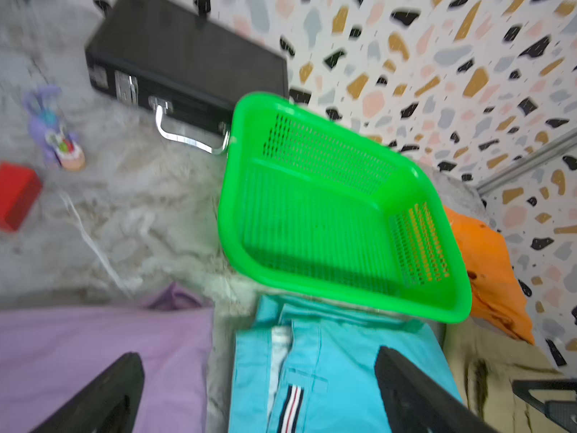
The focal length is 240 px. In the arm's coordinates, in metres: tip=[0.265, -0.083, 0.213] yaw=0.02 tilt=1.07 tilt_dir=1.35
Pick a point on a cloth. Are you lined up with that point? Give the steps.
Cloth: pixel (2, 366)
Going straight down, the gripper lands at: (193, 369)
Error right in the picture ≈ -0.135 m
Error up in the picture ≈ 0.001 m
Picture right, in the arm's axes = (cos(yaw), sin(yaw)) = (cos(0.02), sin(0.02)) = (1.000, 0.020)
Picture up, in the arm's axes = (-sin(yaw), cos(yaw)) = (-0.020, 1.000)
Move = error right * picture right + error up * picture up = -0.135 * (1.000, 0.020) + 0.001 * (-0.020, 1.000) = (-0.135, -0.002) m
Goal = tip + move = (0.265, -0.083) + (-0.135, -0.002) = (0.130, -0.085) m
Distance to move = sqrt((-0.135)^2 + (-0.002)^2) = 0.135 m
Lined up (within 0.02 m)? 0.135 >= 0.02, so no
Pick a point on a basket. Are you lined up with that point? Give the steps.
Basket: pixel (334, 223)
Going straight down, the gripper lands at: (193, 369)
Error right in the picture ≈ 0.212 m
Error up in the picture ≈ 0.203 m
Picture right, in the arm's axes = (cos(yaw), sin(yaw)) = (cos(0.02), sin(0.02)) = (1.000, 0.020)
Picture up, in the arm's axes = (-sin(yaw), cos(yaw)) = (-0.020, 1.000)
Move = error right * picture right + error up * picture up = 0.212 * (1.000, 0.020) + 0.203 * (-0.020, 1.000) = (0.208, 0.207) m
Goal = tip + move = (0.265, -0.083) + (0.208, 0.207) = (0.473, 0.124) m
Distance to move = sqrt(0.208^2 + 0.207^2) = 0.293 m
Lined up (within 0.02 m)? 0.293 >= 0.02, so no
